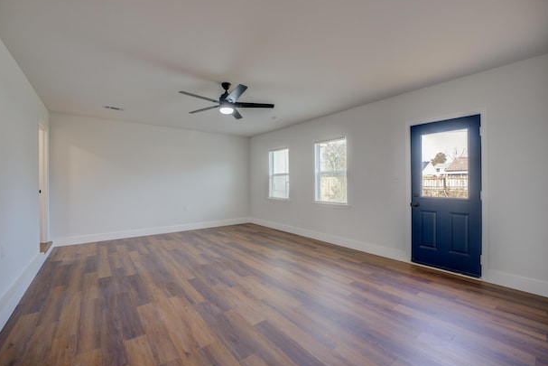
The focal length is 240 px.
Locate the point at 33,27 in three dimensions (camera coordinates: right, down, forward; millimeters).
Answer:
(-2106, -1361, 2018)

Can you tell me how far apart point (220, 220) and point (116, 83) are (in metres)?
4.31

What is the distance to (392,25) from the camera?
82.0 inches

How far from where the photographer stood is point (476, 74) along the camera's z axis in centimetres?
306

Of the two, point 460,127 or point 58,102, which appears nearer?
point 460,127

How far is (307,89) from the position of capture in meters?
3.52

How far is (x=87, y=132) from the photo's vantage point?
4845 millimetres

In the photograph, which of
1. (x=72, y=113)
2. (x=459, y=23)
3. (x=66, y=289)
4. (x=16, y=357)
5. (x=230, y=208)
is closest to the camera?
(x=16, y=357)

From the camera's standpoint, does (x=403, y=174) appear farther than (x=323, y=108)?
No

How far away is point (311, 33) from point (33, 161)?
13.2ft

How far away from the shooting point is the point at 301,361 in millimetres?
1692

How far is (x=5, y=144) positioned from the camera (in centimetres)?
231

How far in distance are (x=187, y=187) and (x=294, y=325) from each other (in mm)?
4850

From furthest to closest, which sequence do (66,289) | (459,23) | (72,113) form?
(72,113) > (66,289) > (459,23)

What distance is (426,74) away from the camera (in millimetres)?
3053

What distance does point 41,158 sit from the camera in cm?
425

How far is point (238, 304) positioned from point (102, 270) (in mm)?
2272

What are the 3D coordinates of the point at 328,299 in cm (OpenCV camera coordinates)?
(58, 125, 258)

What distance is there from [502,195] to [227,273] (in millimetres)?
3558

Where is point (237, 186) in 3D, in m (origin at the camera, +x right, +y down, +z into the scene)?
(-1.09, 0.10, 7.08)

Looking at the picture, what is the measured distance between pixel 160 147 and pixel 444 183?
5.72m

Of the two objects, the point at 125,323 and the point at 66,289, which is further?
the point at 66,289

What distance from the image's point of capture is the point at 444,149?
11.0 feet
